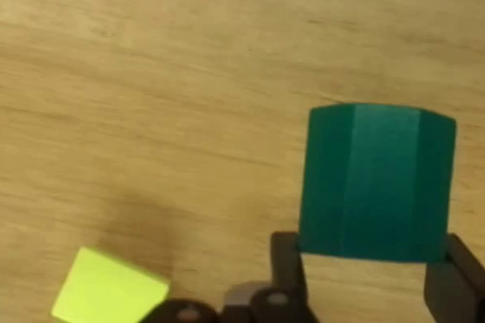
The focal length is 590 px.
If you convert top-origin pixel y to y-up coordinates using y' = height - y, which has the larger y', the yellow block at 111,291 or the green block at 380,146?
the green block

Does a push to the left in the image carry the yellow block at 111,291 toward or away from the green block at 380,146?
away from

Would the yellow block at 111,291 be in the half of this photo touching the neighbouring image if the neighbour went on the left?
yes

